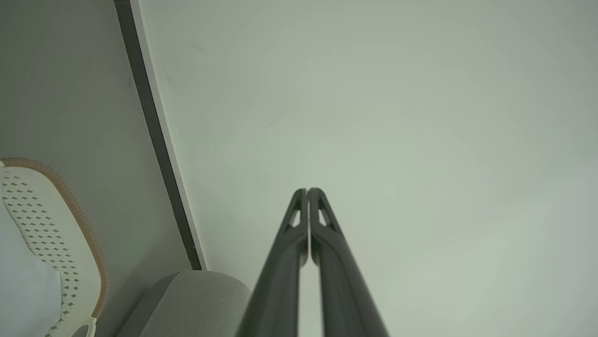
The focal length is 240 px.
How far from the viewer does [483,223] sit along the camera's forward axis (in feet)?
2.71

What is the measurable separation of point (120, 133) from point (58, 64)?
203 mm

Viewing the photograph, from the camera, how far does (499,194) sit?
77.0cm

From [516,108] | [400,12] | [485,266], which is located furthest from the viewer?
[485,266]

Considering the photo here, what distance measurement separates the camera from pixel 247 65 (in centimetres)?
64.5

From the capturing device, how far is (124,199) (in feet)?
2.11

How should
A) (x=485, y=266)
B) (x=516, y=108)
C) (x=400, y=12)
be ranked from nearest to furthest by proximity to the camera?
(x=400, y=12) < (x=516, y=108) < (x=485, y=266)

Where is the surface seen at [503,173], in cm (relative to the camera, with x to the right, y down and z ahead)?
(66.8, 1.5, 73.8)

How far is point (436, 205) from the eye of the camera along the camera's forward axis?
2.646 feet

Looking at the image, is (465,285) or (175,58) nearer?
(175,58)

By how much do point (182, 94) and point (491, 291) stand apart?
1.46 meters

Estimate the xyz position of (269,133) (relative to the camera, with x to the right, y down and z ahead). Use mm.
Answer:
(-90, -108, 727)

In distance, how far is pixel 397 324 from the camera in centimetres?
112.1

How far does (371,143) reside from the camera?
723 millimetres

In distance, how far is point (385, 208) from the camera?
2.706 ft

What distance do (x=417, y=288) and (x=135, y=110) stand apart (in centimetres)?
125.9

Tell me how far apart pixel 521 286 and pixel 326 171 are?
105.7cm

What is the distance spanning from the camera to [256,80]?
0.66 meters

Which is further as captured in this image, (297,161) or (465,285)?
(465,285)

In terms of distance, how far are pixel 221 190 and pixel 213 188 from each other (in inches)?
1.15

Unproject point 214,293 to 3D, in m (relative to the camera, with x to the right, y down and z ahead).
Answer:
(-0.237, 0.353, 0.648)

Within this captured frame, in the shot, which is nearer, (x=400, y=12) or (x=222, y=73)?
(x=400, y=12)

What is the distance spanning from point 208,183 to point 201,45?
0.42 meters
